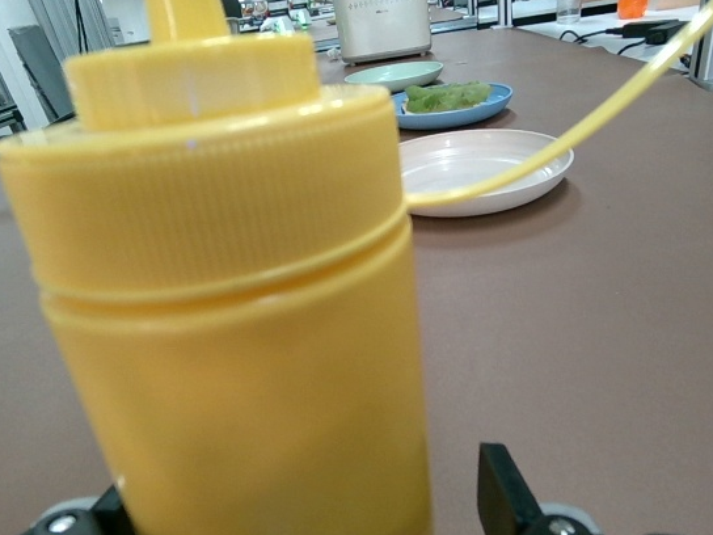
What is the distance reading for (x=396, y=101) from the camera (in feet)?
2.577

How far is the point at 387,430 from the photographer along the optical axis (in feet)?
0.323

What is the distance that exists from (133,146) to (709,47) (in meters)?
0.821

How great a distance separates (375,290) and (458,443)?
15.5 centimetres

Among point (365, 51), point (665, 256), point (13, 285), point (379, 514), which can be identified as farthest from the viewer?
point (365, 51)

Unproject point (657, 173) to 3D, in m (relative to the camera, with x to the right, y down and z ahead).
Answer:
(0.263, -0.082, 0.435)

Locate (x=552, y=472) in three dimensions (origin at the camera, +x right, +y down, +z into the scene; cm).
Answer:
(7.8, 8.2, 19.8)

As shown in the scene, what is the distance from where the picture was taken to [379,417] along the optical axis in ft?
0.315

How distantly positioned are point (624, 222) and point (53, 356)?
40.8 centimetres

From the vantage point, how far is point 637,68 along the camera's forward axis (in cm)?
82.0

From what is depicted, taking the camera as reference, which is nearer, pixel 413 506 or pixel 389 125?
pixel 389 125

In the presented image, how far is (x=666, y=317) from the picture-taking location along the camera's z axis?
268 millimetres

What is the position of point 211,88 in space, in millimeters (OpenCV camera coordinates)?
(-20, -25, 72)

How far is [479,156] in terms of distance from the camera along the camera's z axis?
1.726 ft

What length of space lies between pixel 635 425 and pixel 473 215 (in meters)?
0.233

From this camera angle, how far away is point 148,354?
0.077 metres

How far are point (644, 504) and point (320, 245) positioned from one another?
0.174m

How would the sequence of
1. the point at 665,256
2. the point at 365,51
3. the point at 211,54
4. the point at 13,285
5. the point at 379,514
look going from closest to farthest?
the point at 211,54
the point at 379,514
the point at 665,256
the point at 13,285
the point at 365,51

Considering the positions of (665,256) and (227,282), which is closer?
(227,282)

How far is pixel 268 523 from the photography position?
9.2cm

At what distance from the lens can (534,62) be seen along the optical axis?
1017mm

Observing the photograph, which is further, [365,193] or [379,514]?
[379,514]
